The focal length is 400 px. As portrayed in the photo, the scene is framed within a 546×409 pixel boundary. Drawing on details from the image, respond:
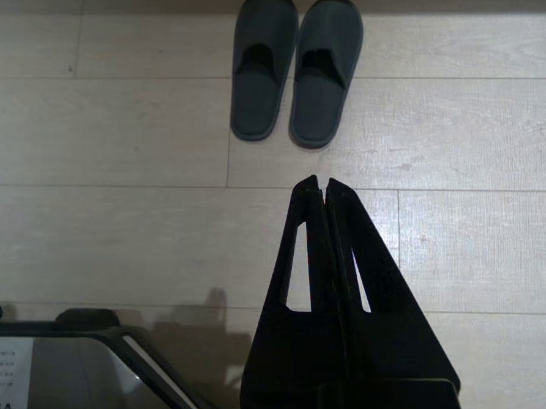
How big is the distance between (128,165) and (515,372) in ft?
2.291

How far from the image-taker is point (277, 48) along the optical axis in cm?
63.8

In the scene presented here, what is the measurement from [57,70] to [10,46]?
0.104 m

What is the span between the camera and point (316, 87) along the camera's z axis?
654 mm

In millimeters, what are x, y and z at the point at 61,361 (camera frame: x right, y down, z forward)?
(-211, 157, 404)

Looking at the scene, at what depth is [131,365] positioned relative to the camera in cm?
40.0

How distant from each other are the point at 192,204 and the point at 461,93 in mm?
489

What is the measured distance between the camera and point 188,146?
26.80 inches

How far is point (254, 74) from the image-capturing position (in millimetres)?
668

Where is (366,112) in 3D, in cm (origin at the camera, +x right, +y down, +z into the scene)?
(16.0, -15.5, 65.9)

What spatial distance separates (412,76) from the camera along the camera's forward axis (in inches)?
25.98

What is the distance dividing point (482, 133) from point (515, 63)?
13.9 cm

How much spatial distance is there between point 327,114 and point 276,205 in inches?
6.74

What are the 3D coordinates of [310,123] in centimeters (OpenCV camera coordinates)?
(6.2, -13.5, 65.1)

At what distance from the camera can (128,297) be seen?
0.649 metres

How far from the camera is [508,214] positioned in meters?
0.611

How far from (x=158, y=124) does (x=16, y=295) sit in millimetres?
366

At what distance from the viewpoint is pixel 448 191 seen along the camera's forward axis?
2.056 ft
